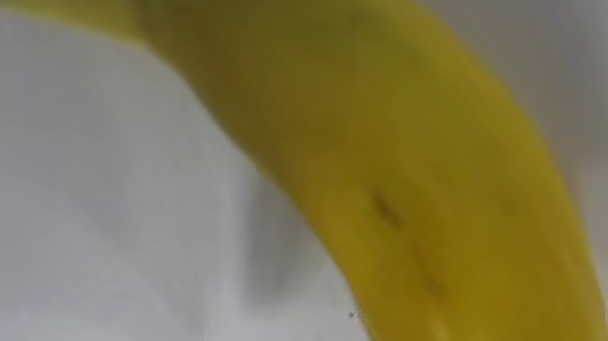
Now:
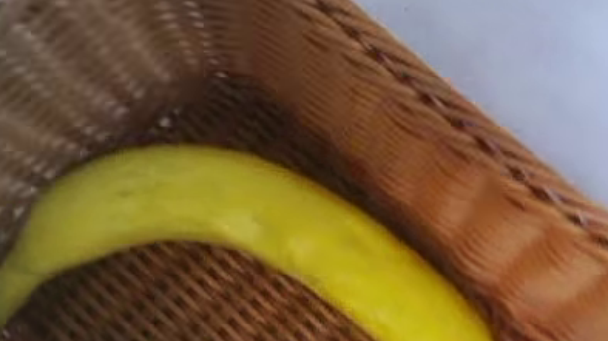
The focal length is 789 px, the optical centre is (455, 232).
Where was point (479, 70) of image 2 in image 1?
out of view
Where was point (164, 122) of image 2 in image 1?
out of view
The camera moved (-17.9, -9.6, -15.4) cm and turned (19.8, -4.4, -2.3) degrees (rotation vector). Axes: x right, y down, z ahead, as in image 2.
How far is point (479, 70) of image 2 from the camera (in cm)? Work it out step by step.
Match in image 1: out of view, so can't triangulate
Depth by eye ≈ 30.6 cm
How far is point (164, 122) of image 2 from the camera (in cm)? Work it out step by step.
Match in image 1: out of view, so can't triangulate
Depth by eye ≈ 30.8 cm
